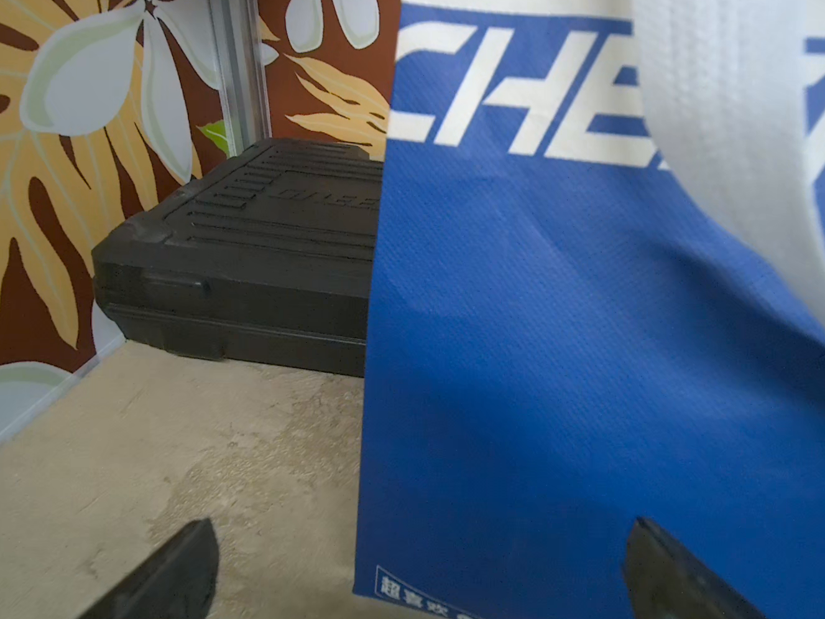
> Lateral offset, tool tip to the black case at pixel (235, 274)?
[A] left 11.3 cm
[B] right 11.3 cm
[A]
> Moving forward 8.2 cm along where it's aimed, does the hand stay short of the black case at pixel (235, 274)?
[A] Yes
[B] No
[A]
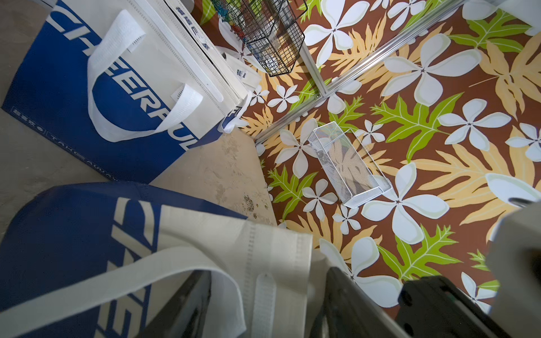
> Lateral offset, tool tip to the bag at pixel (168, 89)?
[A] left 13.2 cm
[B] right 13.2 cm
[A]
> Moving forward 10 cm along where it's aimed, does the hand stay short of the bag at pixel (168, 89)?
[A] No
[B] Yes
[B]
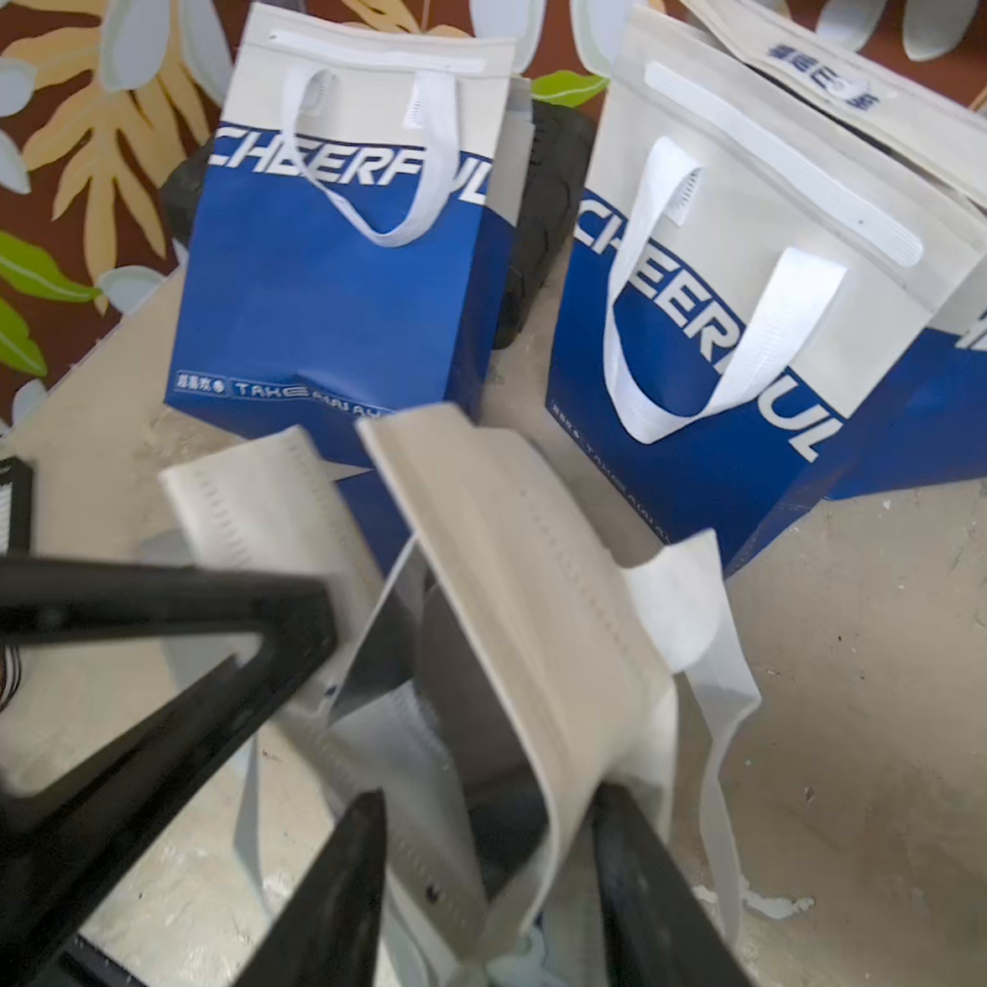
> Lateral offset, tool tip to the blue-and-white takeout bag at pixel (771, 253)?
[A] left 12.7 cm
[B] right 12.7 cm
[B]
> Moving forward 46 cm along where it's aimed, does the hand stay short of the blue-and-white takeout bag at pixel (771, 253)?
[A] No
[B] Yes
[A]
